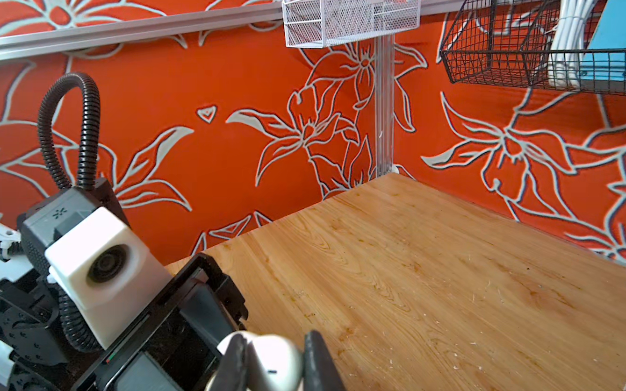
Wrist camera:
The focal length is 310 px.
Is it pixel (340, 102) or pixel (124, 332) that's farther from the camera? Pixel (340, 102).
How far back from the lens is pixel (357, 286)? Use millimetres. Approx. 551 millimetres.
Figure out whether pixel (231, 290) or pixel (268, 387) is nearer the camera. Pixel (268, 387).
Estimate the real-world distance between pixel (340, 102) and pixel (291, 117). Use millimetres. Approx. 150 millimetres.
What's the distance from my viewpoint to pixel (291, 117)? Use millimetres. Approx. 748 millimetres.
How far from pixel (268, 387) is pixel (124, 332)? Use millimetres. Approx. 138 millimetres.
